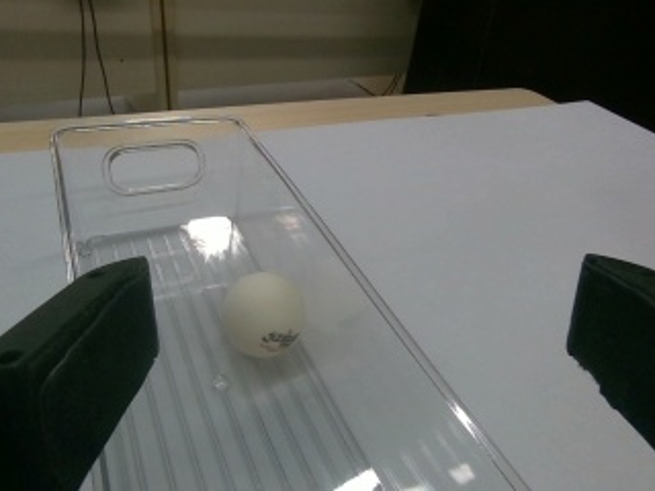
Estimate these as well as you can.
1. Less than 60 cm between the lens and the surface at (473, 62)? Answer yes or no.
no
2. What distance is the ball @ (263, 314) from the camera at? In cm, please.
19.7
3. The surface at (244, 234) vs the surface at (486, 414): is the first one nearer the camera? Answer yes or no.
no
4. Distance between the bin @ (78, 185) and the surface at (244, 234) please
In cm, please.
10.0
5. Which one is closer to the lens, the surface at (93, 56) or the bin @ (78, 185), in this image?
bin @ (78, 185)
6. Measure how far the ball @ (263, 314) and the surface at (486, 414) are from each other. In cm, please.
12.1
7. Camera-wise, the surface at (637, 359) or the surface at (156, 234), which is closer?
surface at (637, 359)
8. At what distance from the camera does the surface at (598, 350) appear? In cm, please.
8.4
